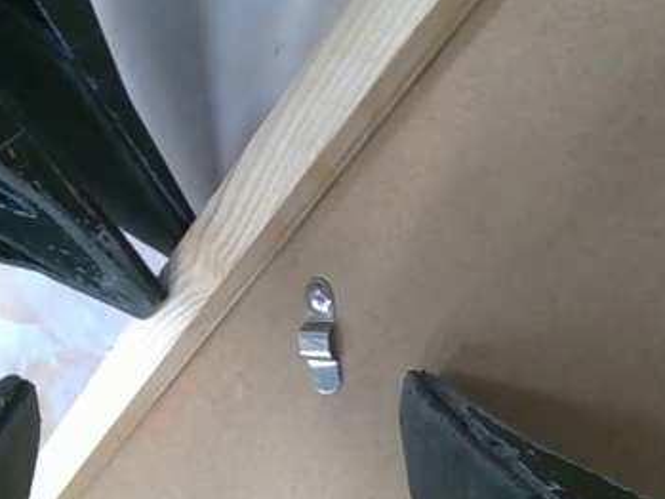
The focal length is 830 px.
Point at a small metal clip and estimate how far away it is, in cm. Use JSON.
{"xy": [317, 334], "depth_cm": 16.5}
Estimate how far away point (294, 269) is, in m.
0.169
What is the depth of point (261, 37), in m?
0.179
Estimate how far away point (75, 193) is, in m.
0.158
